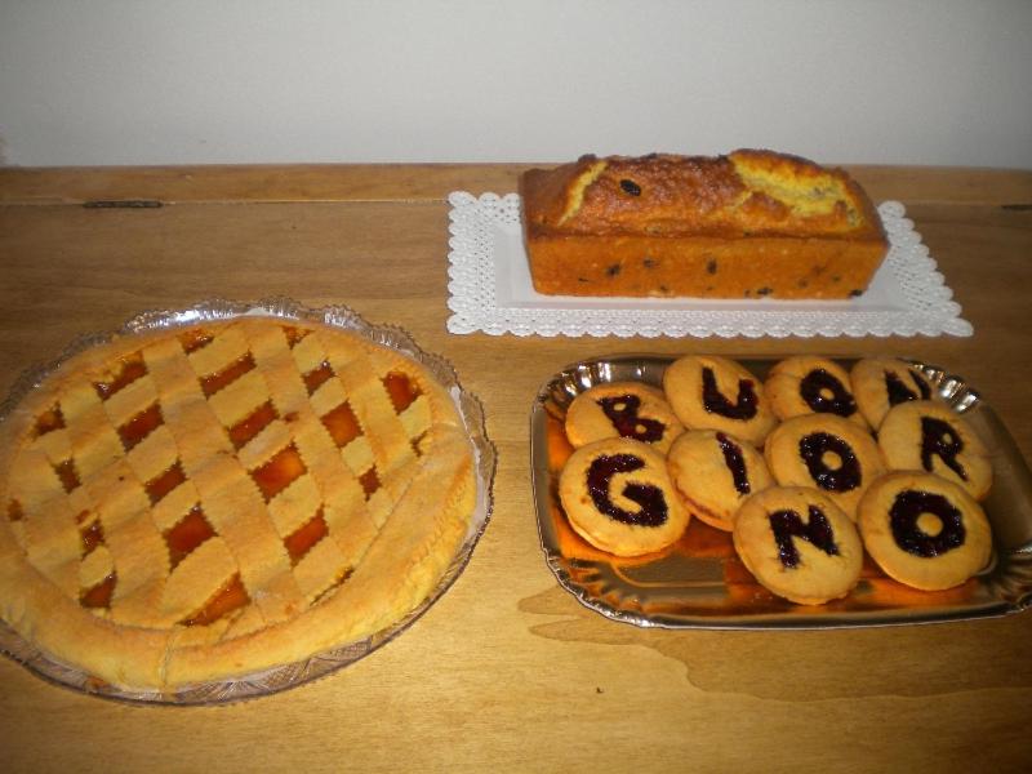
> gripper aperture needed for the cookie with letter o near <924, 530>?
7.9 centimeters
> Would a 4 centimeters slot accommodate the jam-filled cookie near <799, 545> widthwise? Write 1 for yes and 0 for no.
0
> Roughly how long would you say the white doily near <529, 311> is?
35.6 centimeters
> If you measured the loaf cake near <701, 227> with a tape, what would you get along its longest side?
24.3 centimeters
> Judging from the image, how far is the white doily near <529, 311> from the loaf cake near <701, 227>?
12.8 centimeters
